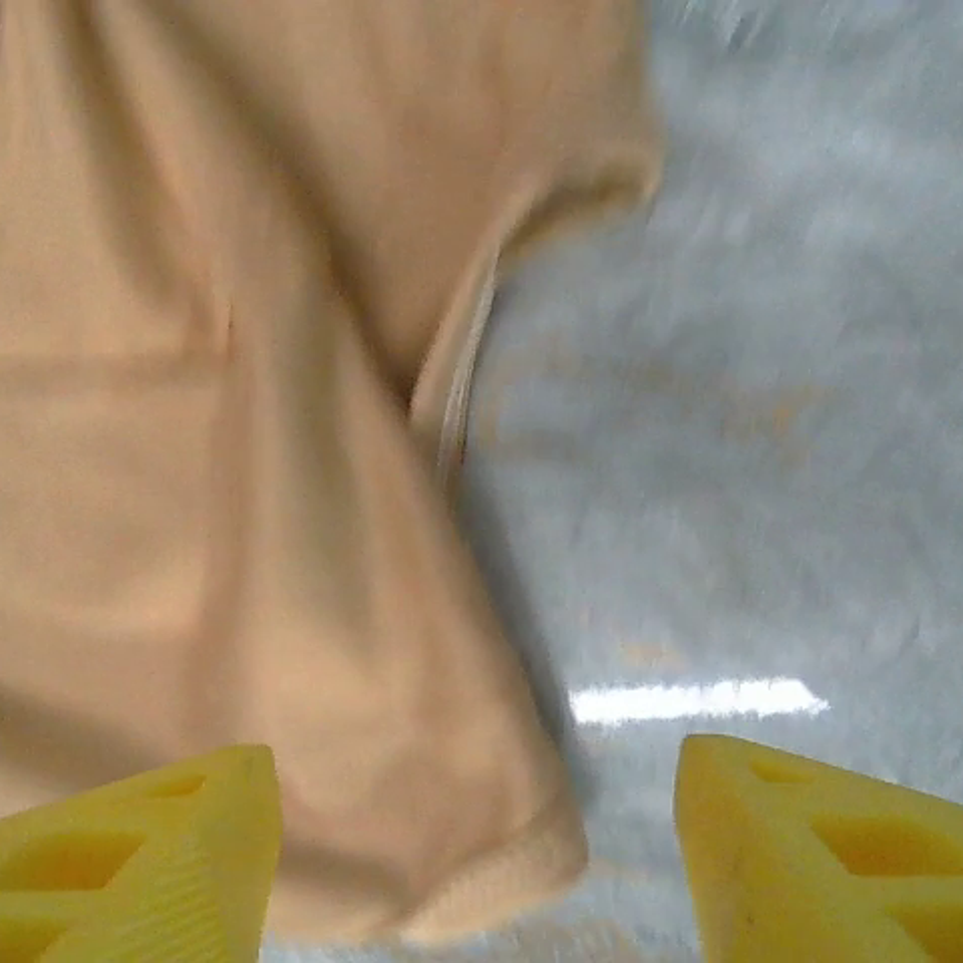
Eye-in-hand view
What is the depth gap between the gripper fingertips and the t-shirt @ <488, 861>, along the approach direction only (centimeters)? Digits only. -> 3.5
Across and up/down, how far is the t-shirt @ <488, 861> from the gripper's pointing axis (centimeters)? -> right 0.3, down 5.8
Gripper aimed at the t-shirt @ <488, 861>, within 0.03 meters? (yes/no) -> no
